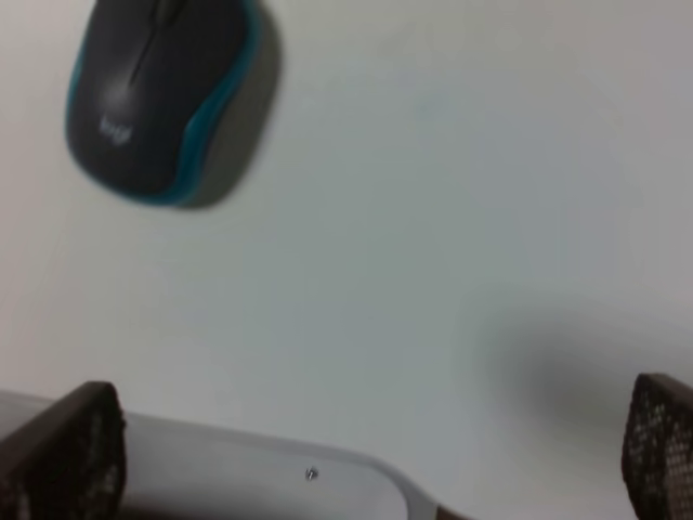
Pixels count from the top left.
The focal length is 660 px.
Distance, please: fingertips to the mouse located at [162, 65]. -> About 164 mm.
